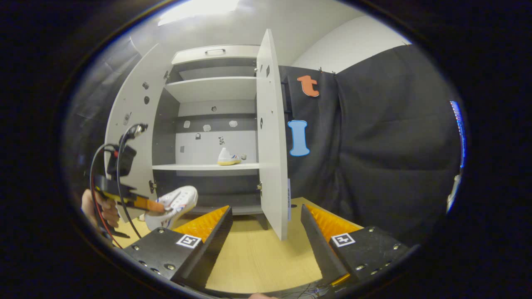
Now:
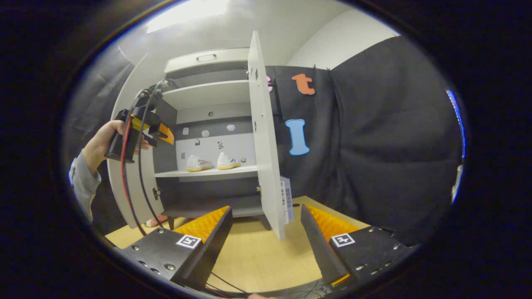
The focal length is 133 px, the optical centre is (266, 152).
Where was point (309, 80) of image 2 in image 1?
[314, 82]
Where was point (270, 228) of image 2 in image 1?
[268, 227]
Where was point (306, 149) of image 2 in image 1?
[307, 151]
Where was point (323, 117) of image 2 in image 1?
[326, 120]
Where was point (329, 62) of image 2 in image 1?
[335, 66]
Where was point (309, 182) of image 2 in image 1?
[307, 183]
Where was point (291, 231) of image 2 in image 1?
[289, 231]
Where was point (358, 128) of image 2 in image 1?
[359, 133]
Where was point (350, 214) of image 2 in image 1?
[346, 217]
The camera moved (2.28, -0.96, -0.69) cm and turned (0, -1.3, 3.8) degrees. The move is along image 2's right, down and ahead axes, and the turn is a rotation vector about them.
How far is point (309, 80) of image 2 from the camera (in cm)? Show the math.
Same point in image 1: (314, 82)
Lens distortion: too large to triangulate
Depth by eye ~ 105.0 cm
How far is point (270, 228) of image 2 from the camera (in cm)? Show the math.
Same point in image 1: (268, 227)
Lens distortion: too large to triangulate
Depth by eye ~ 47.3 cm
